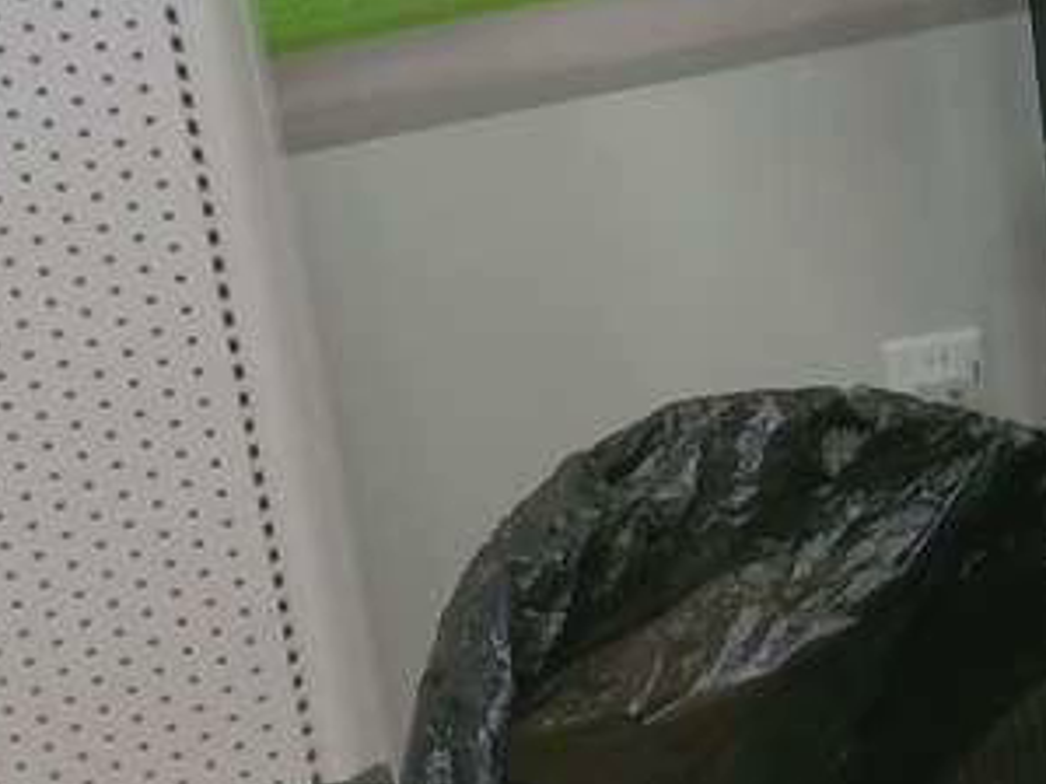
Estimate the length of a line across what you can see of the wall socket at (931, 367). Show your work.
True size ~ 8.1 cm
Opposite edges: (886, 367), (981, 367)
Size in the image = 981 - 886 = 95 px
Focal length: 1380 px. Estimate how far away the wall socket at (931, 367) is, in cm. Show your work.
Distance = focal length * true size / size in the image = 1380 * 8.1 / 95 = 117.7 cm
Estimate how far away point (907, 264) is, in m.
1.202
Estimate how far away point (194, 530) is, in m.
0.728
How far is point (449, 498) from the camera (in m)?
1.263
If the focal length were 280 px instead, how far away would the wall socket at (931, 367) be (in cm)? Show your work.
Distance = focal length * true size / size in the image = 280 * 8.1 / 95 = 23.9 cm
